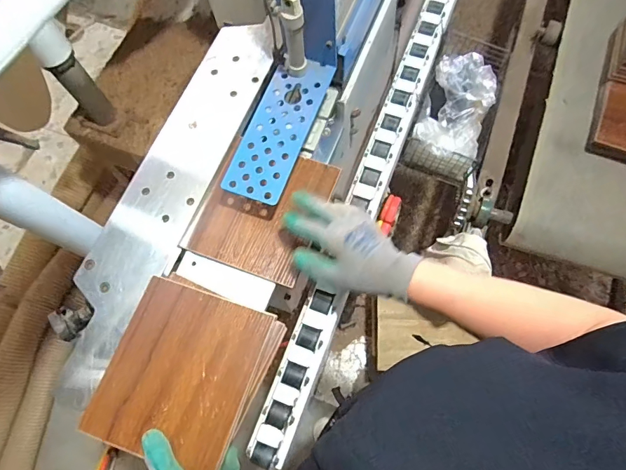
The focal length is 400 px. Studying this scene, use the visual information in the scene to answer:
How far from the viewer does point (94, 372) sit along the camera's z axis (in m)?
0.482

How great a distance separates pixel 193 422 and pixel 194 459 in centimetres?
3.6

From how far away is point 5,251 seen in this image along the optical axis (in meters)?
1.680

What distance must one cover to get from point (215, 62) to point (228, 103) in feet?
0.259

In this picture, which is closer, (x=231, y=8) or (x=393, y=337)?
(x=231, y=8)

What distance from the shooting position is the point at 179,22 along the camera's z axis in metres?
1.107

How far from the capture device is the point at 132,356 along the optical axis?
1.510 ft

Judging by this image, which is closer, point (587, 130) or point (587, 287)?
point (587, 130)

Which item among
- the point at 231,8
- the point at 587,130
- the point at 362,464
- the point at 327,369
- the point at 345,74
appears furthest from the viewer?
the point at 327,369

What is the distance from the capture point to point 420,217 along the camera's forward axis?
1.547 m

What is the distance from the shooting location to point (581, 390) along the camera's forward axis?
20.7 cm

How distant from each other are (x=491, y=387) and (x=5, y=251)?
198.4 cm

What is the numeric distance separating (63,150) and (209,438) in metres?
1.769

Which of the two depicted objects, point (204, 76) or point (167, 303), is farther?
point (204, 76)

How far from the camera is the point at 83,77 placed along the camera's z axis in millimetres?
904

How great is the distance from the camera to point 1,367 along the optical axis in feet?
4.426

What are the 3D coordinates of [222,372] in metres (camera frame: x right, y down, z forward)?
(-0.102, 0.156, 0.447)

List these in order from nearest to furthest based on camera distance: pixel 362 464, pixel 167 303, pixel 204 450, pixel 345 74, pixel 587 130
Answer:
pixel 362 464
pixel 204 450
pixel 167 303
pixel 345 74
pixel 587 130

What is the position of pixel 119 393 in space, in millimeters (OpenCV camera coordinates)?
(-215, 178, 444)

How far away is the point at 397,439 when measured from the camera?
9.17 inches

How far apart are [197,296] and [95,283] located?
14.5 cm

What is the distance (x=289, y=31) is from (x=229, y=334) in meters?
0.369

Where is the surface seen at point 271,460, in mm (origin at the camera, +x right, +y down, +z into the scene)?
(-48, 266, 456)
